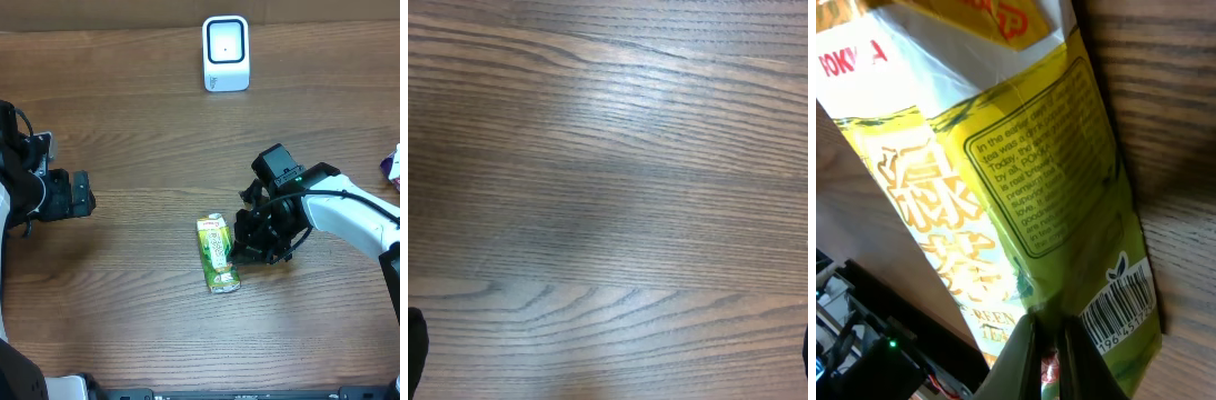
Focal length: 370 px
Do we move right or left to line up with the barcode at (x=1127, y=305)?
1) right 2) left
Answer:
1
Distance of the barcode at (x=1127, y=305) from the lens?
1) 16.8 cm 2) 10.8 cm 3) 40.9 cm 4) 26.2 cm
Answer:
2
